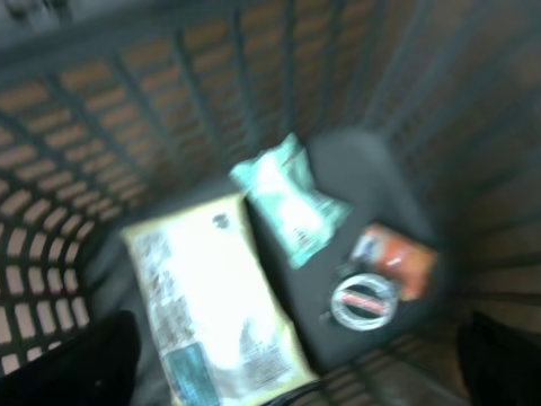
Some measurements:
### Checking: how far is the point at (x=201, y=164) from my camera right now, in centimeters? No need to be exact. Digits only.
36

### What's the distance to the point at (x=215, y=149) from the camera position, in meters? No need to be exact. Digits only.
0.35

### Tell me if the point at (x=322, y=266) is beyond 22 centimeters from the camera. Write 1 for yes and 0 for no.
1

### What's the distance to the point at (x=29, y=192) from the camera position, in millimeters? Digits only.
289

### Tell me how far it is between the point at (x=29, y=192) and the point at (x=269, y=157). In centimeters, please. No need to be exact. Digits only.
21

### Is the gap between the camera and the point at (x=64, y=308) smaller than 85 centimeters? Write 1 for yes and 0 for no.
1

